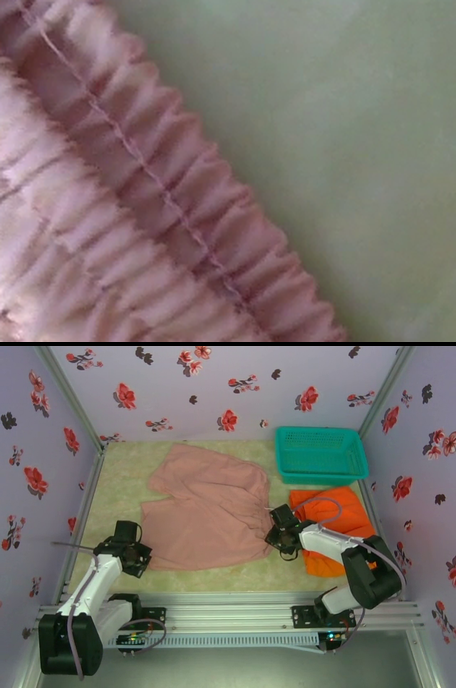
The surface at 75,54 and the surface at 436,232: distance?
5.5 centimetres
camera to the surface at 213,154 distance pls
8.9 centimetres
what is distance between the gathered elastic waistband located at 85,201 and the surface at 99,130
1.1 centimetres
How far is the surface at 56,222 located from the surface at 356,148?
4.1 centimetres
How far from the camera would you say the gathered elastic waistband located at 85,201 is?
8.4 centimetres
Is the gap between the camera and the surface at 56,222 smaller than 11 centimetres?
yes
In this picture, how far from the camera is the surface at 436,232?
8.3 centimetres
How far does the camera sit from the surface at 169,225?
8.7 centimetres
